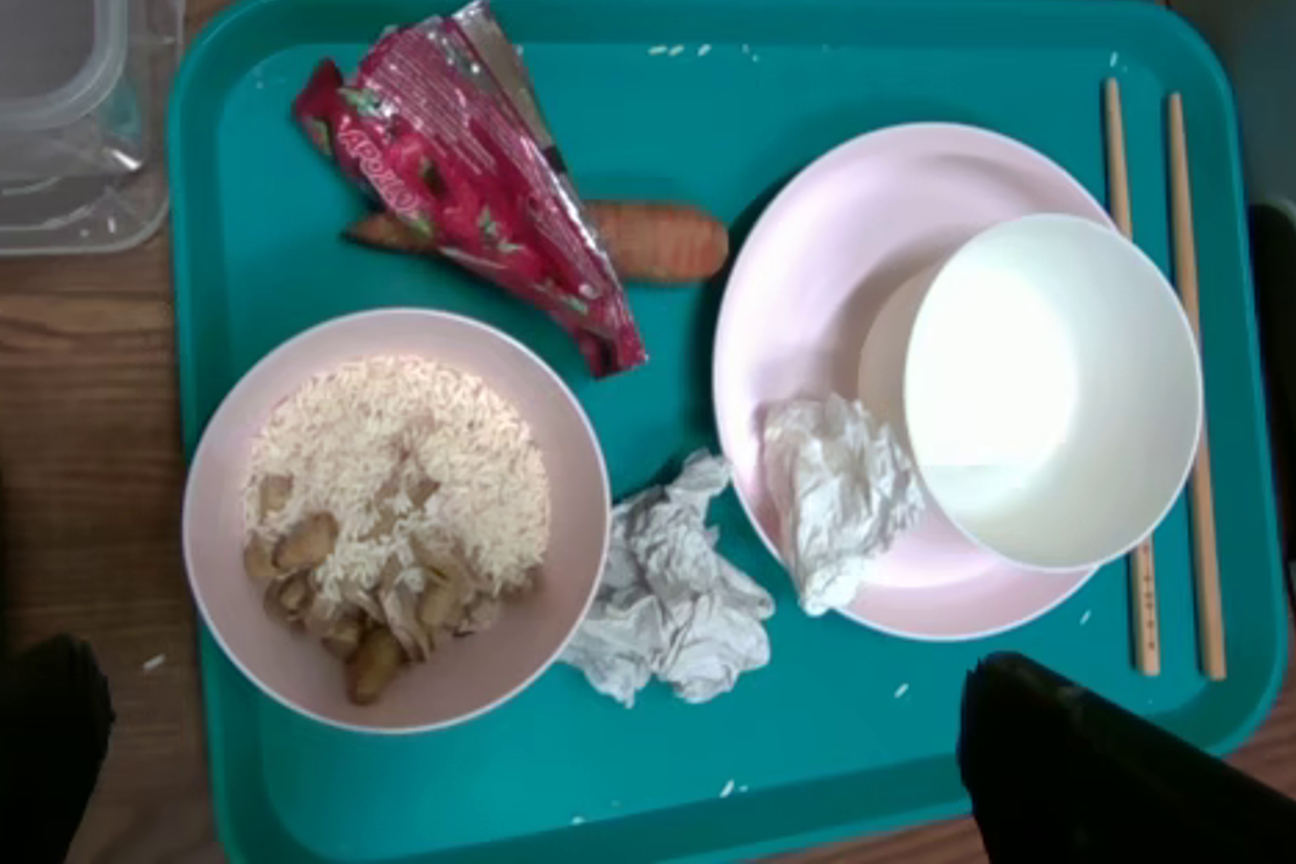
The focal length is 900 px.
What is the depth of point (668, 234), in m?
0.30
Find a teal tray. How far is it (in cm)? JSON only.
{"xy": [807, 762], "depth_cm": 32.7}
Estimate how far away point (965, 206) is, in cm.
34.0
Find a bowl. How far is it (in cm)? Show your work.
Position in the image: (483, 668)
Edges: (184, 522), (607, 522)
Size in the image = 607 - 184 = 423 px
Real size ≈ 12.0 cm
Depth = focal length · real size / size in the image = 900 · 12.0 / 423 = 25.5 cm
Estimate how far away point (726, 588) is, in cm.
29.1
